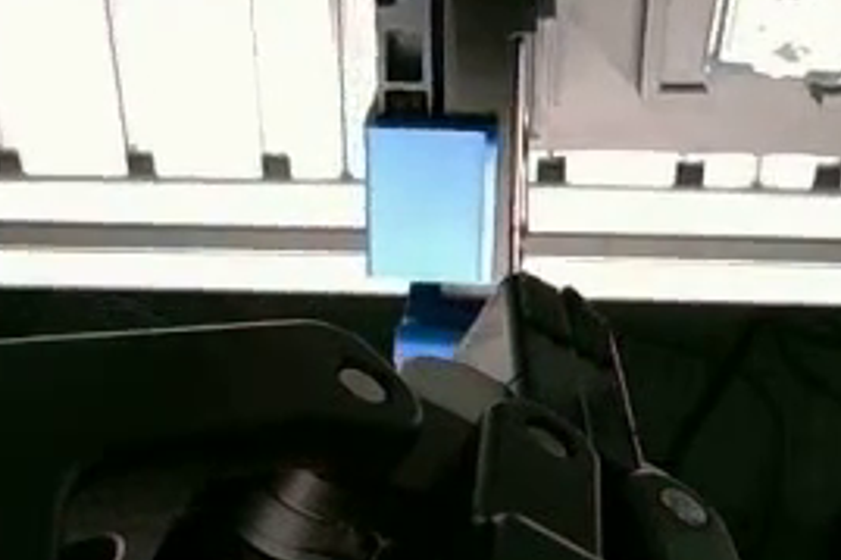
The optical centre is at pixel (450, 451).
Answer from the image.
Determine the vector, in centimetres, from the camera's origin to the processor chip, with components along x right, y down, z forward.
Answer:
8.7, -11.1, 30.9
With the camera at the origin and axes x right, y down, z forward, what are the coordinates of the disk in centimetres?
Answer:
-0.3, -3.9, 19.5
